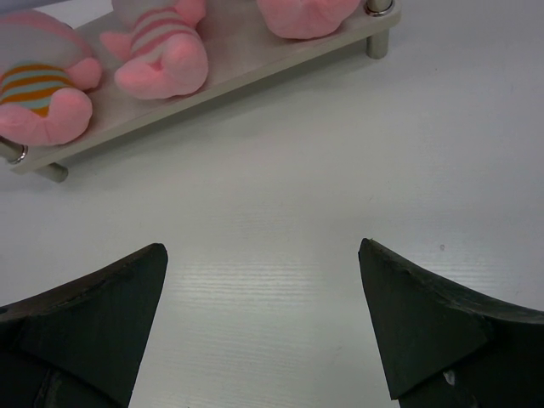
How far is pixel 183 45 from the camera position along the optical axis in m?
0.300

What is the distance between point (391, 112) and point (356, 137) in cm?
4.8

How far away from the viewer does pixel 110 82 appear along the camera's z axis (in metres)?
0.403

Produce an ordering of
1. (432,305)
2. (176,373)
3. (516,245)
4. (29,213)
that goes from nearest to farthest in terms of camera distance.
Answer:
(432,305) → (516,245) → (176,373) → (29,213)

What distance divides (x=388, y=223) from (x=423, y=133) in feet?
0.350

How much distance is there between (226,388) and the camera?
32.3 centimetres

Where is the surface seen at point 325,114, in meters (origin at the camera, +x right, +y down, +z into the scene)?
(0.062, -0.109, 0.396)

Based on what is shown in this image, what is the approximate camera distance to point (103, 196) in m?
0.441

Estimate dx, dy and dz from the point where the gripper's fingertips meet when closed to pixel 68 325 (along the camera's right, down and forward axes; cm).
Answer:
(-4.3, 0.9, -7.0)

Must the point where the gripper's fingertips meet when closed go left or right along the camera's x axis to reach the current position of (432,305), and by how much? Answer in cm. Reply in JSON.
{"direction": "right", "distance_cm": 4.4}

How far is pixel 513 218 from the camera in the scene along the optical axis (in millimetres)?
308

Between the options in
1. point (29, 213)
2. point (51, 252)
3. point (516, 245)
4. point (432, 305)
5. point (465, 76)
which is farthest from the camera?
point (29, 213)

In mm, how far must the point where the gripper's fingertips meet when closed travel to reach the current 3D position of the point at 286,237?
210

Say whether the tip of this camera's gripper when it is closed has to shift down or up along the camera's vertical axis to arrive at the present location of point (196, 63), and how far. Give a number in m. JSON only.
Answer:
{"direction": "up", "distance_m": 0.156}

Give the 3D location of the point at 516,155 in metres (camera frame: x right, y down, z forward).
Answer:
(0.238, -0.050, 0.326)

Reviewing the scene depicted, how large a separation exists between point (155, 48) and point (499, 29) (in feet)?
1.230

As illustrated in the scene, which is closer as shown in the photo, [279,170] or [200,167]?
[279,170]

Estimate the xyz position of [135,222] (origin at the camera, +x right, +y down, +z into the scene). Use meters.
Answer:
(-0.171, 0.020, 0.414)

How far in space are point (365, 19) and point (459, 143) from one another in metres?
0.161

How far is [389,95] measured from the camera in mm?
382

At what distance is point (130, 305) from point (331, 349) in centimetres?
24.5

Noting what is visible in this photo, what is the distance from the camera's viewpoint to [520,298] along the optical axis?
0.286 meters

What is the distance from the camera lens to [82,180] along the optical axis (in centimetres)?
46.0

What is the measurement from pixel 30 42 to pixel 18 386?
0.424 m

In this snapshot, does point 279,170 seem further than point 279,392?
Yes

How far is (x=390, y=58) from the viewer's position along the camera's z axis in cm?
39.9
